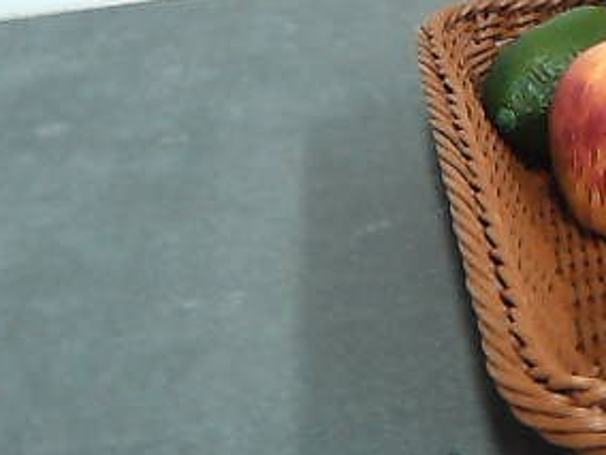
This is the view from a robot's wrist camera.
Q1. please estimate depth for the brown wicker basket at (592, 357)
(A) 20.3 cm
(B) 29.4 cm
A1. (B)

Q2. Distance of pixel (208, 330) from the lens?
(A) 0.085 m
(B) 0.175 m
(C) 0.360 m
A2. (C)

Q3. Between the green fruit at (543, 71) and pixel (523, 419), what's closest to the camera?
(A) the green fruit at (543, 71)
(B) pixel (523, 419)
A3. (B)

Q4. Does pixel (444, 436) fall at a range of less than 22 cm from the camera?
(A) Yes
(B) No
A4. (B)

